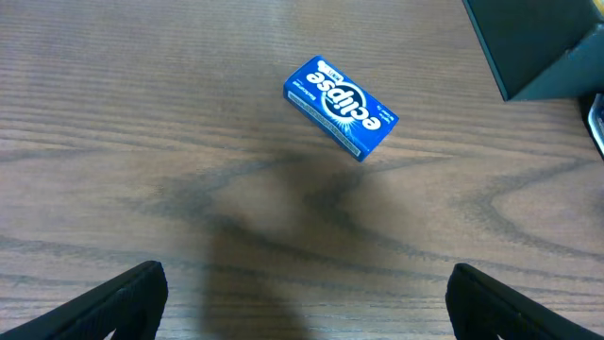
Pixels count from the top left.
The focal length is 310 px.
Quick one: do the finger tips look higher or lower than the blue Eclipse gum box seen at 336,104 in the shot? Lower
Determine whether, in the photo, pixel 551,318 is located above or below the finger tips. Below
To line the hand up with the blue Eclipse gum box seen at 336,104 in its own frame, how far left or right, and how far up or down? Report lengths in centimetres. 2.2 centimetres to the right, 2.1 centimetres up
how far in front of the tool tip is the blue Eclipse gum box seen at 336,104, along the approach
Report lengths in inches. Approximately 5.4 inches
